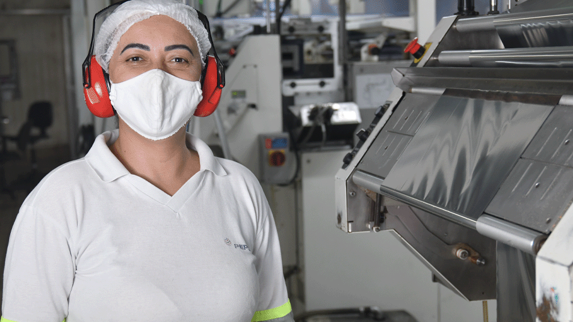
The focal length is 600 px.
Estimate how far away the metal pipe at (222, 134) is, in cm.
272.9
